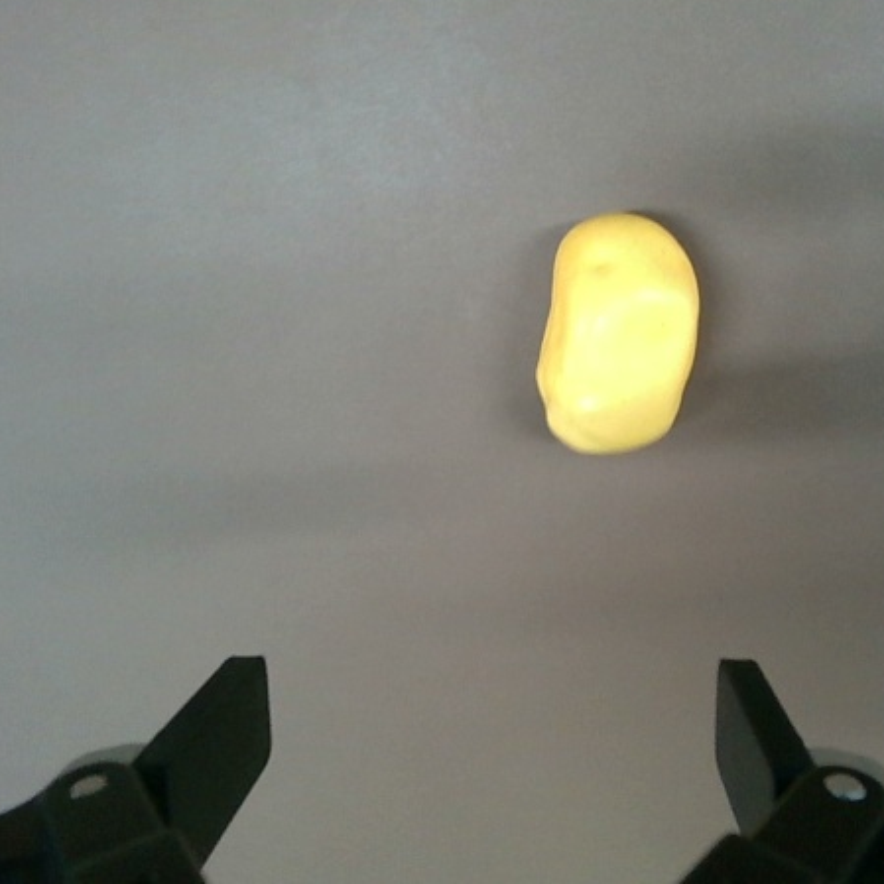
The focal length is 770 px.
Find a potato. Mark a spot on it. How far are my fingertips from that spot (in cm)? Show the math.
Where the fingertips would meet: at (493, 708), depth ≈ 16.4 cm
Potato: at (621, 333), depth ≈ 26.3 cm
Ahead = object depth − fingertip depth = 26.3 − 16.4 = 9.9 cm
Right of the fingertips ≈ 3.8 cm
Down from the fingertips ≈ -9.2 cm
Distance = √(ahead² + right² + down²) = √(9.9² + 3.8² + (-9.2)²) = 14.0 cm
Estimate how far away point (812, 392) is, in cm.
30.7
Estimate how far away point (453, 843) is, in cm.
40.7
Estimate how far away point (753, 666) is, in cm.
14.5
